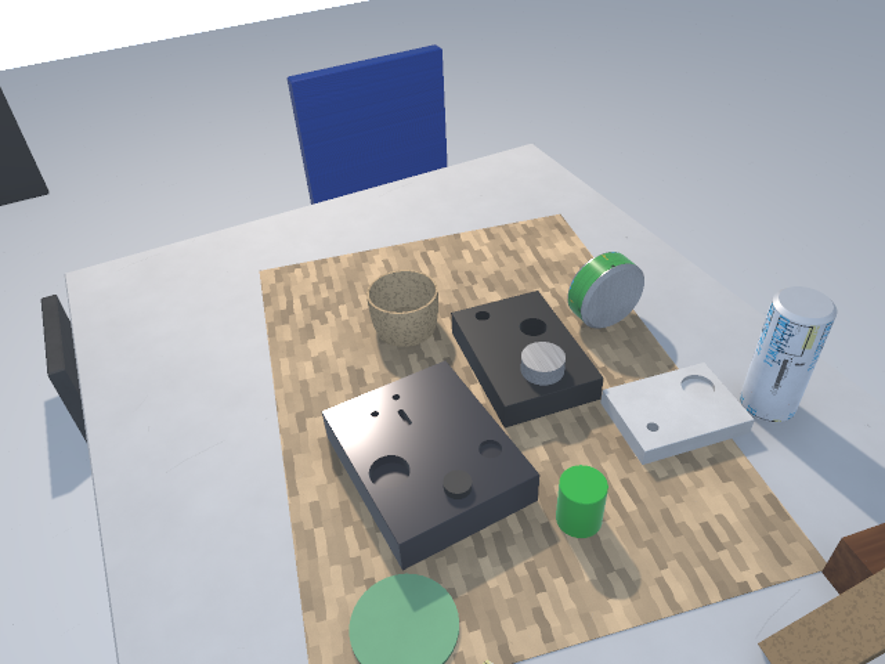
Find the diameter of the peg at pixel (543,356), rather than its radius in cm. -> 4.4
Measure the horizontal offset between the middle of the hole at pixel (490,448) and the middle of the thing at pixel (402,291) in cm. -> 23.5
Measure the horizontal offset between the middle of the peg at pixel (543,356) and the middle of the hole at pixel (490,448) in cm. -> 12.2
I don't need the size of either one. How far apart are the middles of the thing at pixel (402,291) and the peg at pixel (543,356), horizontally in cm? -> 18.4
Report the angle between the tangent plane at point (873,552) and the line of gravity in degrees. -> 90
